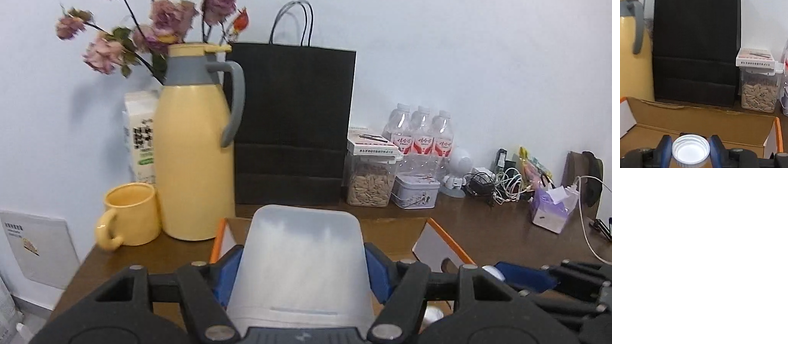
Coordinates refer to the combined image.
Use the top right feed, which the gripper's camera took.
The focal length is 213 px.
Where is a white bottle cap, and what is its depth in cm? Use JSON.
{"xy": [691, 151], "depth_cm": 11.8}
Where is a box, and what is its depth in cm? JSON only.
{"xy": [705, 127], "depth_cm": 42.8}
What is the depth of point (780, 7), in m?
0.572
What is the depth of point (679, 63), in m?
0.614
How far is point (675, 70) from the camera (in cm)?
62.6
